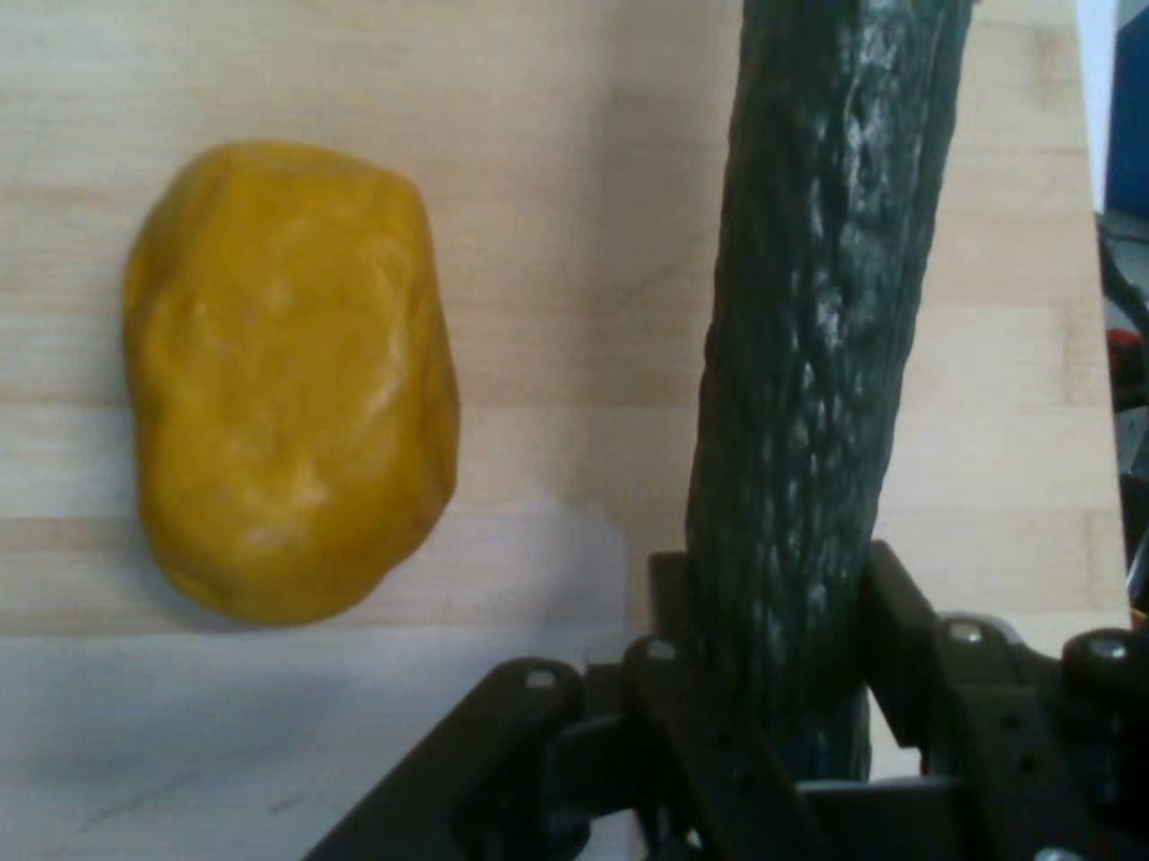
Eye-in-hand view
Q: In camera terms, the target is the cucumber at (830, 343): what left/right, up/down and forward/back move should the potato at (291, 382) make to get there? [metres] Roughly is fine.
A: right by 0.08, up by 0.00, back by 0.03
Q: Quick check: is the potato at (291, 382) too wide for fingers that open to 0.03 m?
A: yes
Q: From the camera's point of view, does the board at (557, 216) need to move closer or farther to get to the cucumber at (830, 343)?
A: closer
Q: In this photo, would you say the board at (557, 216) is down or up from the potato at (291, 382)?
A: up
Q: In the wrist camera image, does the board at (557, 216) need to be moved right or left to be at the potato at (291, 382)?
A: left
